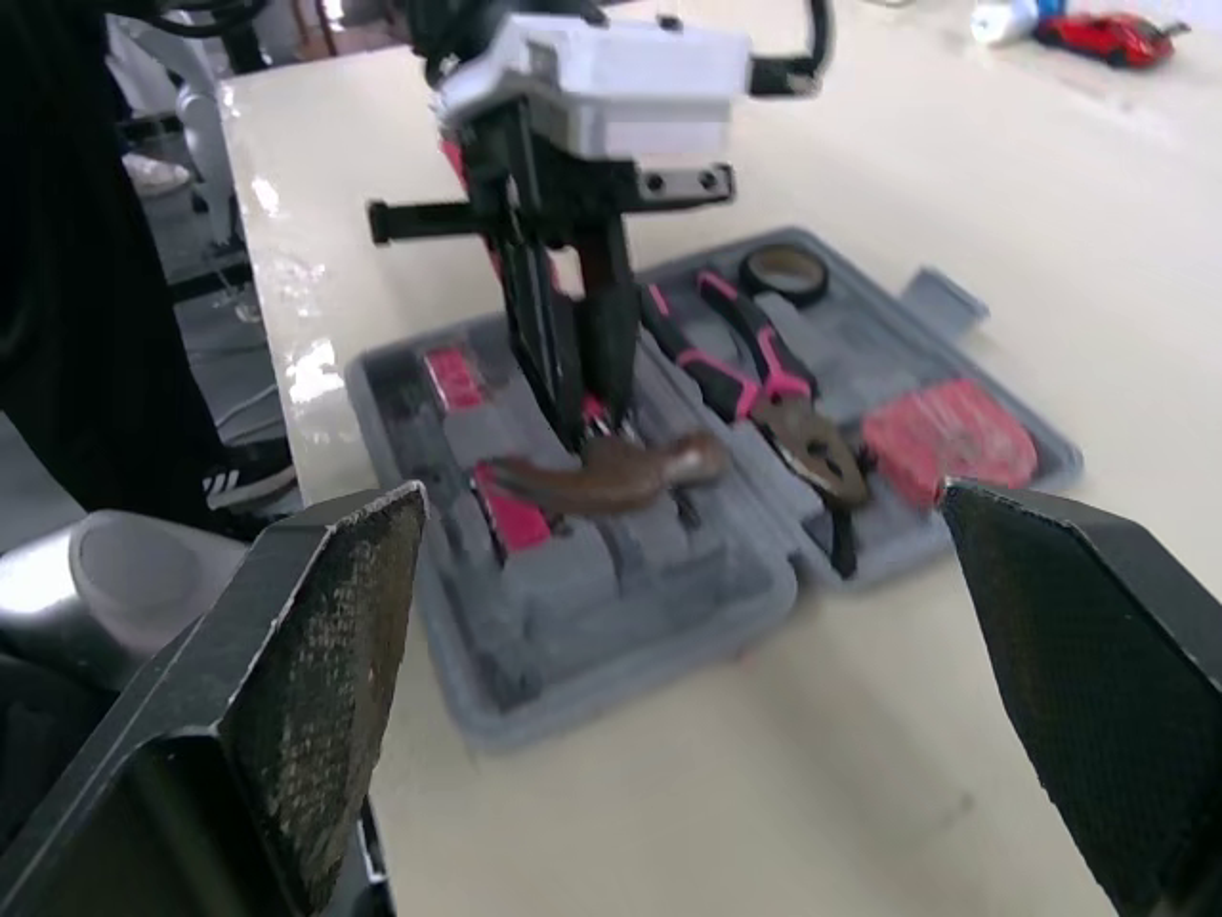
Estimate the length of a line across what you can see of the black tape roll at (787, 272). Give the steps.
True size ≈ 4.4 cm
Opposite edges: (742, 261), (827, 283)
Apparent size = √((827 − 742)² + (283 − 261)²) = 88 px
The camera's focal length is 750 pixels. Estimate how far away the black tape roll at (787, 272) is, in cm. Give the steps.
Depth = focal length × true size / apparent size = 750 × 4.4 / 88 = 37.5 cm
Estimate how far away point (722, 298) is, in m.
0.36
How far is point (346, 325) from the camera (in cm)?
39.8
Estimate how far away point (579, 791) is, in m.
0.22
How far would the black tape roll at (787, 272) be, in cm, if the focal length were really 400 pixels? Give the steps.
Depth = focal length × true size / apparent size = 400 × 4.4 / 88 = 20.0 cm
